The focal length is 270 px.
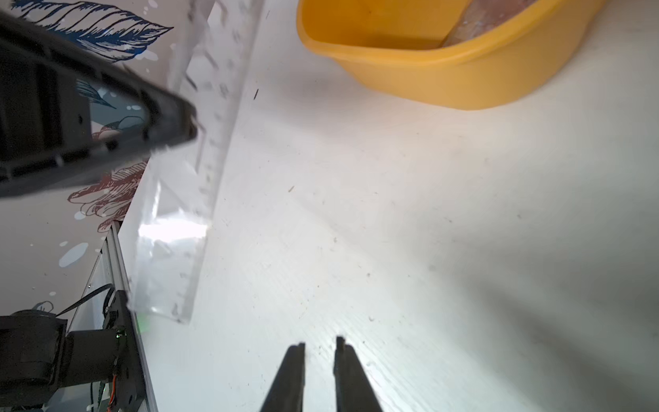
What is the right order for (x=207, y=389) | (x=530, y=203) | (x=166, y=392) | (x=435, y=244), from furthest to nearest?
(x=166, y=392)
(x=207, y=389)
(x=435, y=244)
(x=530, y=203)

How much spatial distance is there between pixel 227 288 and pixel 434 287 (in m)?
0.196

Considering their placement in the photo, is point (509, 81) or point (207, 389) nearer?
point (509, 81)

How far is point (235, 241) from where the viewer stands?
26.9cm

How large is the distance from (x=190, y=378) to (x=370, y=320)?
0.217 meters

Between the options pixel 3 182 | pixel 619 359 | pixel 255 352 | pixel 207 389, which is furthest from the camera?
pixel 207 389

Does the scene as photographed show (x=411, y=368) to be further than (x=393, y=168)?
No

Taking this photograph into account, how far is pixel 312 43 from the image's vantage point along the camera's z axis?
0.521 feet

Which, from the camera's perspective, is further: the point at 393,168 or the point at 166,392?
the point at 166,392

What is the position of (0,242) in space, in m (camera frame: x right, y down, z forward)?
(-0.610, 0.063, 0.459)

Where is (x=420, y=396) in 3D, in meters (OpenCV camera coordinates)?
(0.047, 0.093, 0.142)

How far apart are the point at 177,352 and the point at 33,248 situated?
468mm

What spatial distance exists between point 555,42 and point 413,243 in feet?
0.342

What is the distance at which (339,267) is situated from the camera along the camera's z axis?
188 mm

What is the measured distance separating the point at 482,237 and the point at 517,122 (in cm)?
5.9

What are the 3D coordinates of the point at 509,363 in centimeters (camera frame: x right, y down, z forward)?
(8.1, 6.6, 12.5)

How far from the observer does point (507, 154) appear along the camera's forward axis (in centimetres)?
14.3

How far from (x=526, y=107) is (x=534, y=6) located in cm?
6.3

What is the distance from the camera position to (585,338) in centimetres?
11.3

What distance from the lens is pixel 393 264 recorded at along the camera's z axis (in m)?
0.166

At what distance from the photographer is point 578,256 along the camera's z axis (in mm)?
120

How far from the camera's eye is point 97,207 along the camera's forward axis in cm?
53.5

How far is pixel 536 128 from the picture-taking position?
138 mm
